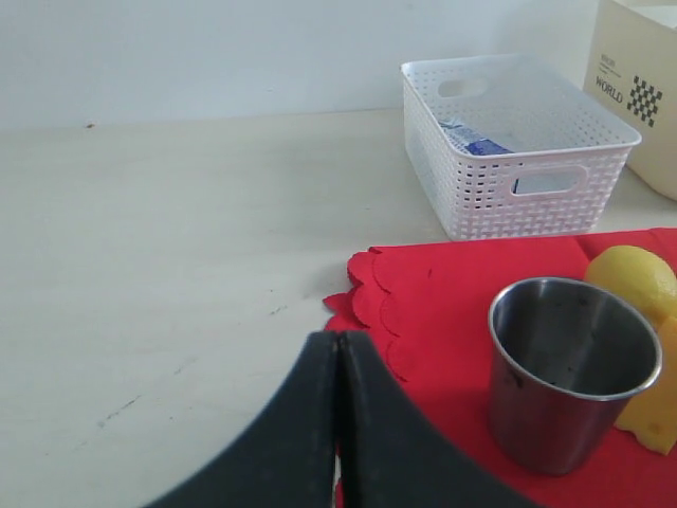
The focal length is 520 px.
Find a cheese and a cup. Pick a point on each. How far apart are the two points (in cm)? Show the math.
Cheese: pixel (650, 413), depth ≈ 28.8 cm
Cup: pixel (577, 351), depth ≈ 28.9 cm
Difference in the image plane ≈ 5.1 cm
Depth difference = 28.9 − 28.8 = 0.1 cm
Straight-line distance = √(difference in the image plane² + depth difference²) = √(5.1² + 0.1²) = 5.1 cm
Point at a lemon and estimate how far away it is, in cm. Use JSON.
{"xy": [630, 272], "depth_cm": 32.6}
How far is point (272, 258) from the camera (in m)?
0.433
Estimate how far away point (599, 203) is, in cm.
42.5
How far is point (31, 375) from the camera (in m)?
0.345
